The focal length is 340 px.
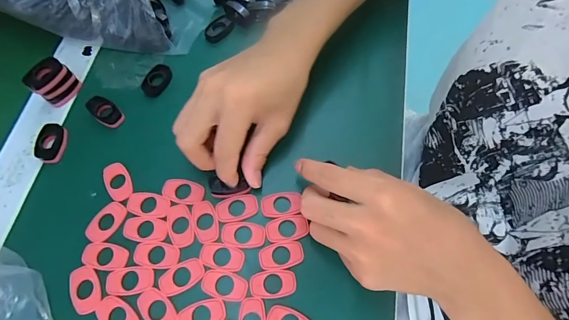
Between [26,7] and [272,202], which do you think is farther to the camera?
[26,7]

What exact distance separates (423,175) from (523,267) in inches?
4.96

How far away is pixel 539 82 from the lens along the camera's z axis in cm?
24.8

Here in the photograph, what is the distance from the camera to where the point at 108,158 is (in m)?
0.281

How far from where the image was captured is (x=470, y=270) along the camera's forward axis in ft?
0.666

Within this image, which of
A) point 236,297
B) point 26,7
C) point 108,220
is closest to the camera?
point 236,297

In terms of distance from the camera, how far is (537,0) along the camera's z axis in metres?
0.229

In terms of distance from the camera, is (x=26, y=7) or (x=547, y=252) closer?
(x=547, y=252)

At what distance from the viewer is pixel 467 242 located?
0.202m

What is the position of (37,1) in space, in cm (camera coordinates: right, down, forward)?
(-21.8, -14.0, 30.1)

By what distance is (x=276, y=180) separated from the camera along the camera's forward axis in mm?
278

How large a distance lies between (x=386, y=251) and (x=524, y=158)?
16.6 centimetres

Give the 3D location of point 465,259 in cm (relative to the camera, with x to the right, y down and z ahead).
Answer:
(10.9, 6.0, 20.2)

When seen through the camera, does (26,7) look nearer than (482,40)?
No

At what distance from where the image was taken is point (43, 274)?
23.8 centimetres

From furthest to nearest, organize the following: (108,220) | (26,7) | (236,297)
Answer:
1. (26,7)
2. (108,220)
3. (236,297)

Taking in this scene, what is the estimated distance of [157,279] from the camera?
0.241m

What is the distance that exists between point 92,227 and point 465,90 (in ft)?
1.064

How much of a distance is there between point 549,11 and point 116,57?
13.86 inches

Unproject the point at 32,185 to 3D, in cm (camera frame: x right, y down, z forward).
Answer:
(-20.2, 2.1, 27.5)

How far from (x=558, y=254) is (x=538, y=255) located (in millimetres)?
14

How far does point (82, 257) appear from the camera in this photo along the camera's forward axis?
0.810ft

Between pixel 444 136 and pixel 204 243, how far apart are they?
0.242 metres
